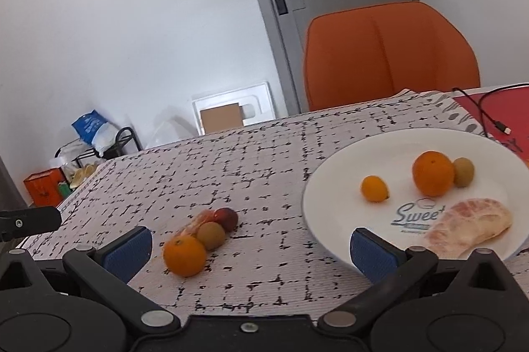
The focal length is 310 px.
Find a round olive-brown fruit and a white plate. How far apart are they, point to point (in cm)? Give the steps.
Round olive-brown fruit: at (211, 234), depth ≈ 28.1 cm
White plate: at (336, 208), depth ≈ 26.2 cm
Gap in the image plane ≈ 11.5 cm
Depth gap = 28.1 - 26.2 = 1.9 cm
Distance = √(gap in the image plane² + depth gap²) = √(11.5² + 1.9²) = 11.7 cm
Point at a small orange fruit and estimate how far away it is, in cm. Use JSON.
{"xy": [433, 172], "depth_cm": 23.5}
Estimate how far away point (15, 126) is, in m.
2.089
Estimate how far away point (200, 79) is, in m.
1.776
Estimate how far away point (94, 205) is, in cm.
44.6
